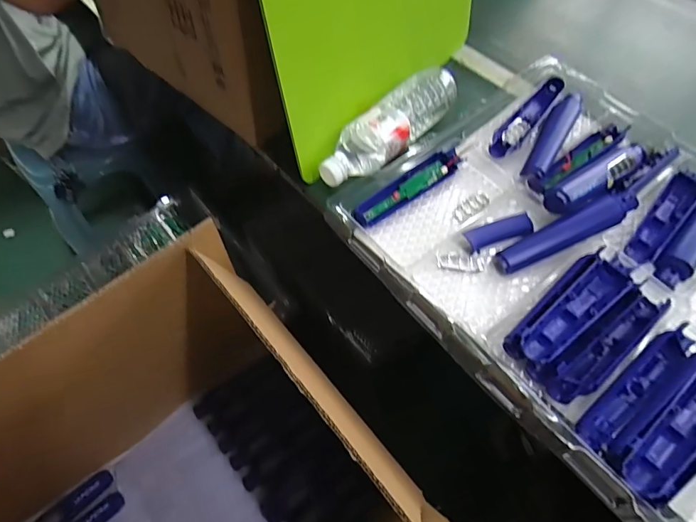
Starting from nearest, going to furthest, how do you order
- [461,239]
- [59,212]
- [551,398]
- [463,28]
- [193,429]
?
[551,398]
[461,239]
[463,28]
[193,429]
[59,212]

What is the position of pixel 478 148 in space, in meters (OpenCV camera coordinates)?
(0.171, -0.150, 0.589)

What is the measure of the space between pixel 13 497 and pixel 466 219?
820mm

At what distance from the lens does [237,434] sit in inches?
29.57

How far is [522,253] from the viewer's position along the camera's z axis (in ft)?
1.692

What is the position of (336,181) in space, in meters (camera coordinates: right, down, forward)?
(-0.016, -0.098, 0.530)

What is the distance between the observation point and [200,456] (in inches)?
29.61

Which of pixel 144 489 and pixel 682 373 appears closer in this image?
pixel 682 373

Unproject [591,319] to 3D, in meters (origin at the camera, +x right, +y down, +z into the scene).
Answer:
(0.244, 0.059, 0.459)

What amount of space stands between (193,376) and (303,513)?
29.4 cm

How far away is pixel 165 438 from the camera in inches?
30.18

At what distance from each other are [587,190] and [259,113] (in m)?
0.397

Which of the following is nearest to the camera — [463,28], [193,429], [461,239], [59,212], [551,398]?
[551,398]

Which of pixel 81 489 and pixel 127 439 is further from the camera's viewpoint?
pixel 127 439

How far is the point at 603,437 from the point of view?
0.422m

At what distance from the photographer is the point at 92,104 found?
2.857ft

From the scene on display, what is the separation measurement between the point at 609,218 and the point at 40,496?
0.954 m

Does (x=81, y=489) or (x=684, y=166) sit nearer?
(x=684, y=166)

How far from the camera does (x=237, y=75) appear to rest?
0.492m

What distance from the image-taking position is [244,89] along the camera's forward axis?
0.504m

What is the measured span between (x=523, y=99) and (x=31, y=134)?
0.922 m

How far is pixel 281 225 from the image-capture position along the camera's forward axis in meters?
1.069

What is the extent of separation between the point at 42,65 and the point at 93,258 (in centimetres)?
41.6
